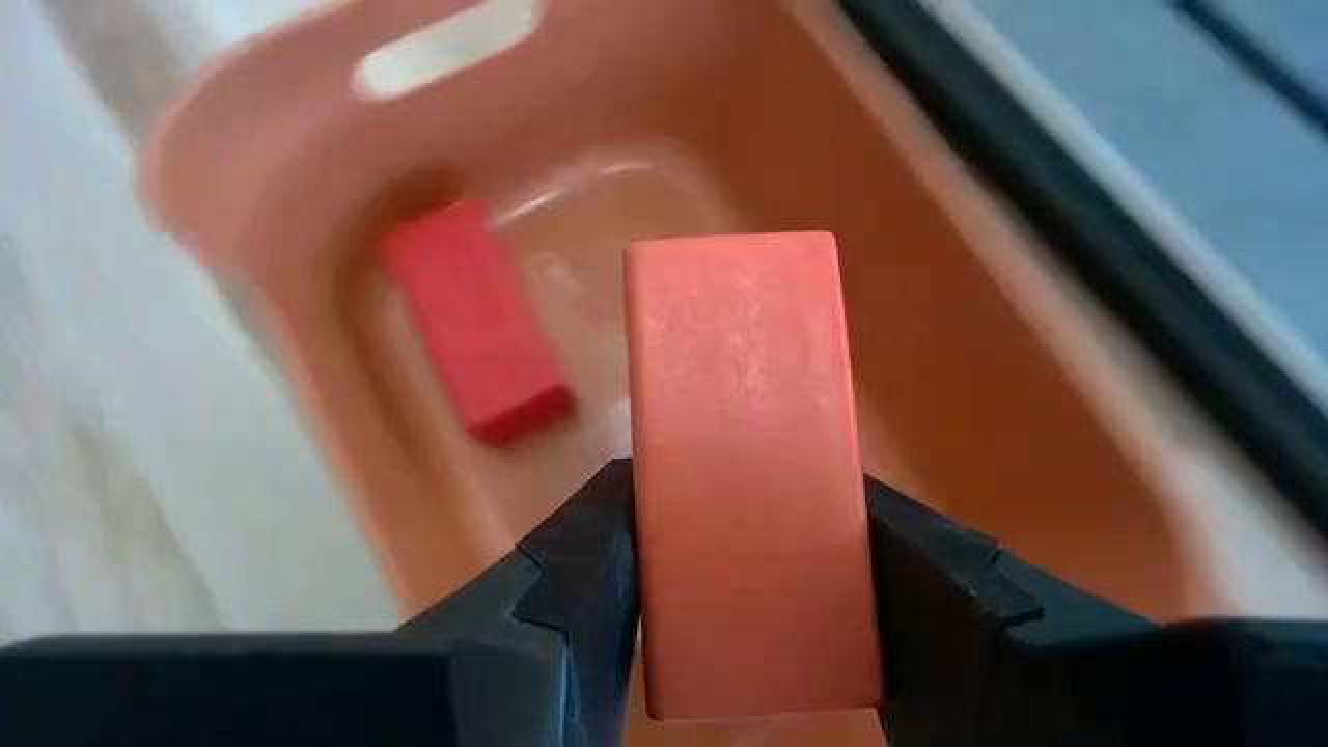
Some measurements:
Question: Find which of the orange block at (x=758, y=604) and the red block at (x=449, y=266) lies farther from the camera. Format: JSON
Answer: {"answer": "red block"}

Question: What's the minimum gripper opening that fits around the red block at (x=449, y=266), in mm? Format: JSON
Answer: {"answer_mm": 30}

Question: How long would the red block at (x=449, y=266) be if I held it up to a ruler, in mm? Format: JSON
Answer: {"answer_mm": 68}

